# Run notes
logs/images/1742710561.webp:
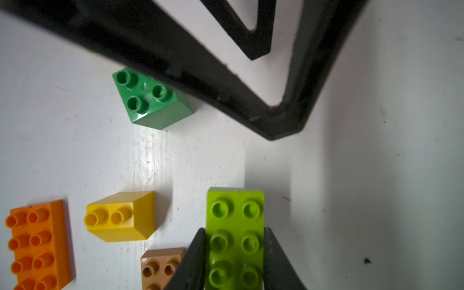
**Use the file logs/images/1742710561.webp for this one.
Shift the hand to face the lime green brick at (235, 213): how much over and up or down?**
Right: 0.001 meters and up: 0.021 meters

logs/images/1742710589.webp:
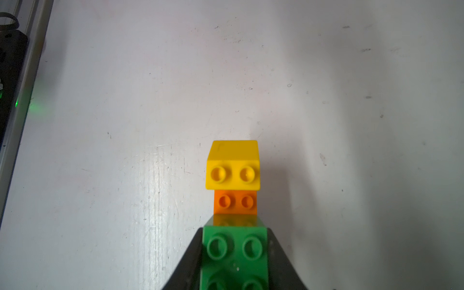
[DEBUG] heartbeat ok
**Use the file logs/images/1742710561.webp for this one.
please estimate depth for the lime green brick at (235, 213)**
About 0.083 meters

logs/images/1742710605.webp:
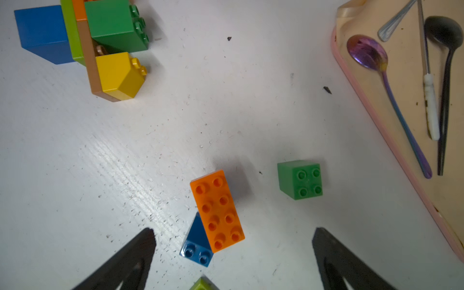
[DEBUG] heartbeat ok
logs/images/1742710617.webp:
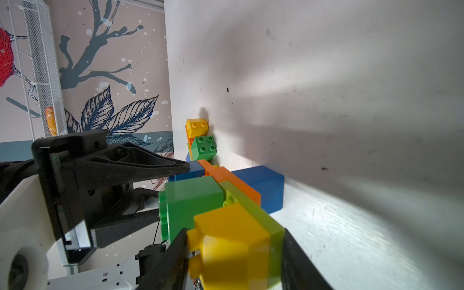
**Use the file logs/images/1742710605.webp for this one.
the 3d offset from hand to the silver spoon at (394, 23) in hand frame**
Right: 0.217 meters, up: 0.125 meters and forward: 0.203 meters

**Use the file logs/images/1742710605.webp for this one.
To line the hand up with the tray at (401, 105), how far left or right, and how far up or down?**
Right: 0.227 meters and up: 0.033 meters

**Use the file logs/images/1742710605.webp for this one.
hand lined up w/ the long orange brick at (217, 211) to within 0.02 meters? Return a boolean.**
False

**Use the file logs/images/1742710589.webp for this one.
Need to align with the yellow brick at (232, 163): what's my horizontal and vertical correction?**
Left: 0.001 meters and up: 0.036 meters

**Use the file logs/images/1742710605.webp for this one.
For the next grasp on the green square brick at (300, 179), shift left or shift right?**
Right

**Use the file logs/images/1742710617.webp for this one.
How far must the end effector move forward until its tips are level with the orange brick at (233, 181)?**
About 0.037 meters

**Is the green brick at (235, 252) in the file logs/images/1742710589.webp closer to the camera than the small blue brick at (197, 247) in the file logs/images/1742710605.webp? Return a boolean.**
True

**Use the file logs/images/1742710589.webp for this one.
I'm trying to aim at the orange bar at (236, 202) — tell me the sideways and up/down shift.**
Right: 0.002 meters and up: 0.014 meters

